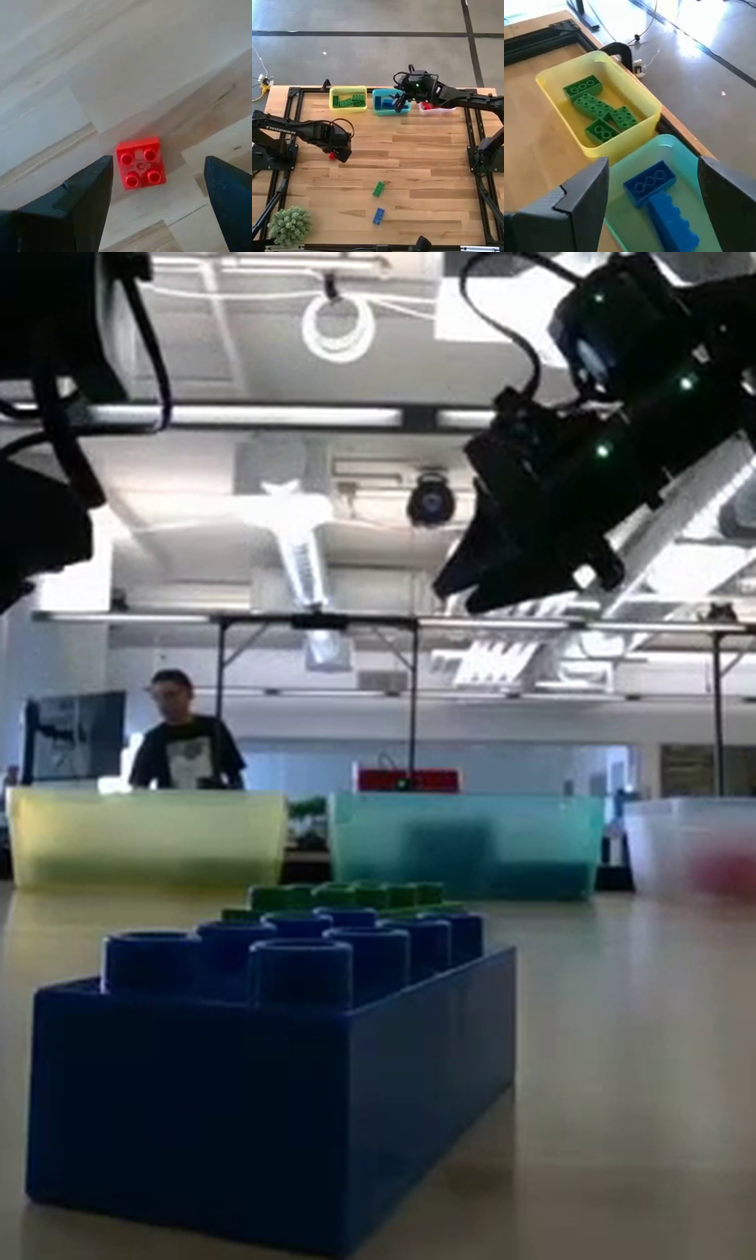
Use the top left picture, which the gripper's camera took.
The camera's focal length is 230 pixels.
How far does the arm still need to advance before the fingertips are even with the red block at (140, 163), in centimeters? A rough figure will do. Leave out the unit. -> 5
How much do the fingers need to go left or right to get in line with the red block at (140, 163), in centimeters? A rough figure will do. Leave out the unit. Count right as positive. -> -1
